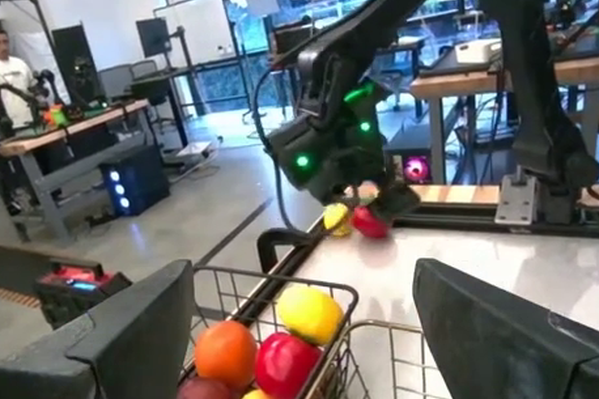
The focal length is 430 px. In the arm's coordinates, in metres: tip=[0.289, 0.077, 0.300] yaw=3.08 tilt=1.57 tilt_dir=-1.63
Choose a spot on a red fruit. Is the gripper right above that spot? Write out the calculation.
Red fruit: pixel (288, 355)
Going straight down, the gripper lands: below the picture
Error right in the picture ≈ -0.028 m
Error up in the picture ≈ 0.227 m
Picture right, in the arm's axes = (cos(yaw), sin(yaw)) = (cos(3.08), sin(3.08)) = (-0.998, 0.062)
Picture up, in the arm's axes = (-sin(yaw), cos(yaw)) = (-0.062, -0.998)
Move = error right * picture right + error up * picture up = -0.028 * (-0.998, 0.062) + 0.227 * (-0.062, -0.998) = (0.014, -0.228) m
Target = tip + move = (0.289, 0.077) + (0.014, -0.228) = (0.303, -0.151) m
Length of the move = sqrt(0.014^2 + (-0.228)^2) = 0.228 m
Lined up (within 0.02 m)? 0.228 >= 0.02, so no
